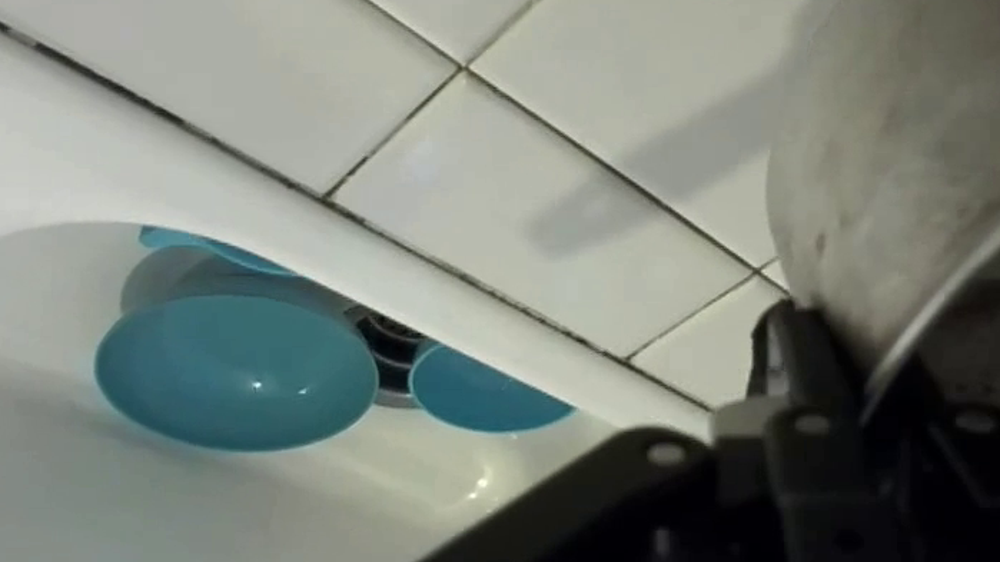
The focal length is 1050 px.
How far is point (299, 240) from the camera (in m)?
0.28
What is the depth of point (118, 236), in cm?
53.0
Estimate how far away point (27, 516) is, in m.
0.56
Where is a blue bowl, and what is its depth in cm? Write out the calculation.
Location: (236, 371)
Endpoints: (95, 373), (376, 373)
Size in pixels = 376 - 95 = 281 px
True size ≈ 14.5 cm
Depth = focal length · true size / size in pixels = 1050 · 14.5 / 281 = 54.2 cm
